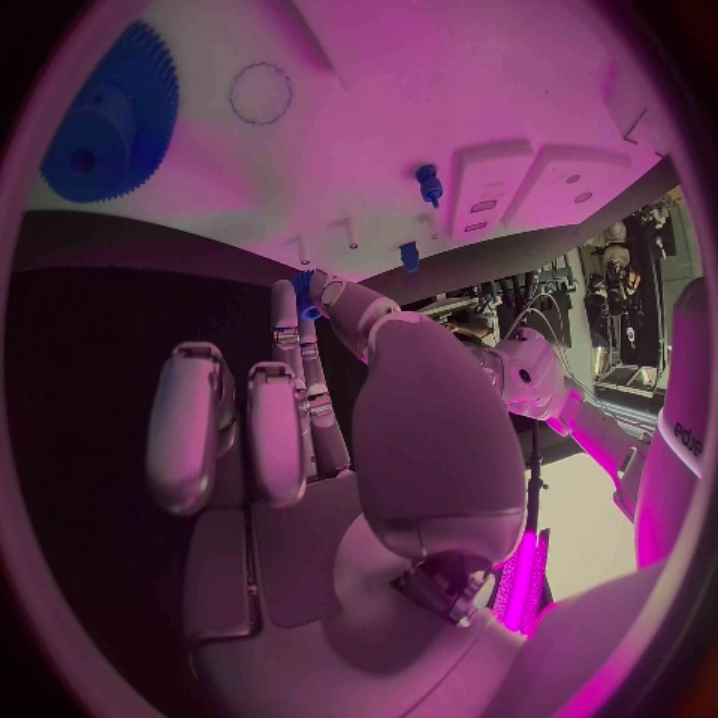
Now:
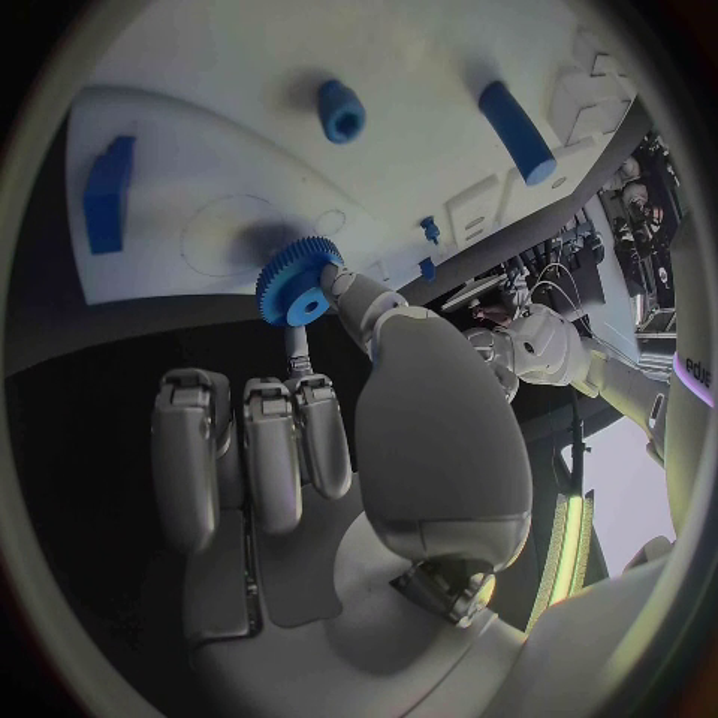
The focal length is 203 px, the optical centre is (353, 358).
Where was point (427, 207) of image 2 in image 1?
[435, 142]
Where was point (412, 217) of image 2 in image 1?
[410, 151]
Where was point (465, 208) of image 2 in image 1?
[484, 171]
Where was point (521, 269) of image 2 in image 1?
[494, 297]
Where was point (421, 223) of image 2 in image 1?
[420, 172]
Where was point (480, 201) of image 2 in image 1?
[504, 170]
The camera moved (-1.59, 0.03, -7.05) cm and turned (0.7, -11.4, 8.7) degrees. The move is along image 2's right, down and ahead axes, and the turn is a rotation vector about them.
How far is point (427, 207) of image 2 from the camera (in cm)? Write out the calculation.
In image 1: (435, 142)
Lens distortion: too large to triangulate
Depth by eye: about 14.4 cm
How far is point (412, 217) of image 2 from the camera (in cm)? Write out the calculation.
In image 1: (410, 151)
Lens distortion: too large to triangulate
Depth by eye: about 15.2 cm
